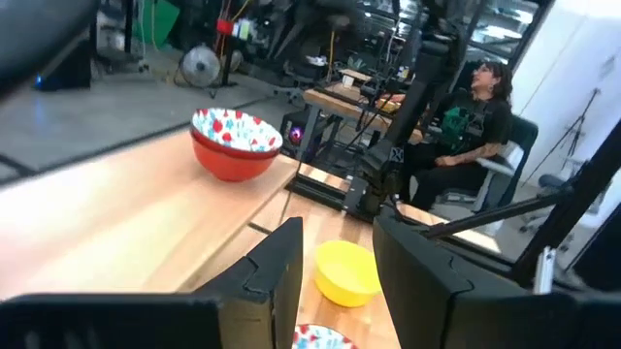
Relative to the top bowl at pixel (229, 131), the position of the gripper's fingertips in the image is lower.
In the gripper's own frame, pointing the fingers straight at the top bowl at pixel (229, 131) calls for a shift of 0.129 m to the left and 0.035 m down.
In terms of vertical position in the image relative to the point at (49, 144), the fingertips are further down.
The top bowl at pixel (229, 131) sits 0.444 m from the camera.
